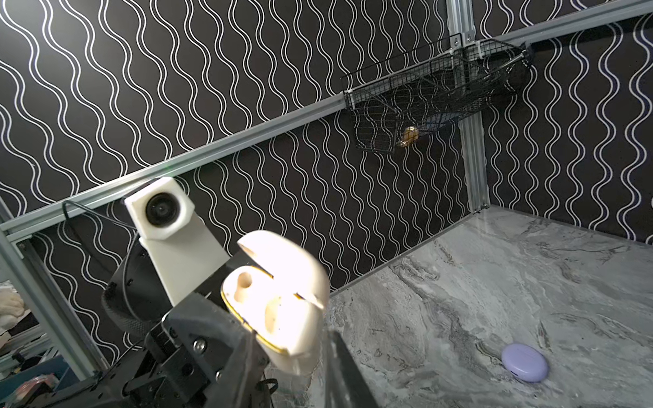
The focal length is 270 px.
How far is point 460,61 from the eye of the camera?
28.30 inches

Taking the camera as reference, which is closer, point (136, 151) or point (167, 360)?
point (167, 360)

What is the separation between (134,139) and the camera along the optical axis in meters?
0.445

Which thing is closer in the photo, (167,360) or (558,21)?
(167,360)

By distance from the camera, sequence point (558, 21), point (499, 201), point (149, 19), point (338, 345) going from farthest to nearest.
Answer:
point (499, 201) > point (558, 21) > point (149, 19) > point (338, 345)

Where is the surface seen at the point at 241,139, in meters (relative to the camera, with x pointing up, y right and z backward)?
(0.119, -0.169, -0.512)

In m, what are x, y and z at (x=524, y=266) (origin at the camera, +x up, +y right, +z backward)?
(-0.114, 0.384, -0.605)

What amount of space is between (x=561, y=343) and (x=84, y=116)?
81.6 centimetres

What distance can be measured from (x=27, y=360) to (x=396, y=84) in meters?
1.281

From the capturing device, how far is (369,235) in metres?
0.747

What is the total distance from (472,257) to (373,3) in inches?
22.42

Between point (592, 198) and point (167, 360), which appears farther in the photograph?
point (592, 198)

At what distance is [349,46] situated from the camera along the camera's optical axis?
598 millimetres

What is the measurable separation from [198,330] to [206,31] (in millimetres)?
503

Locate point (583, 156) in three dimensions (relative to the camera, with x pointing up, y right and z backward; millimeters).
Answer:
(94, 527, -646)

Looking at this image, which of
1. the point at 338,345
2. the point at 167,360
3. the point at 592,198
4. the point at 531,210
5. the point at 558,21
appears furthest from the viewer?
the point at 531,210

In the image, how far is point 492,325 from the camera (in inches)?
19.95

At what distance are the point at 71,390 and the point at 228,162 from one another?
0.385 m

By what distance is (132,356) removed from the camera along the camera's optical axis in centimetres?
27.3

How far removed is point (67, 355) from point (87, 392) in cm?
28.6

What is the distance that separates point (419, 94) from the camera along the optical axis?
720mm

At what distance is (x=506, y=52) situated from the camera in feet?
2.136

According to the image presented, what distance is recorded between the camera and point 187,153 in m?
0.468
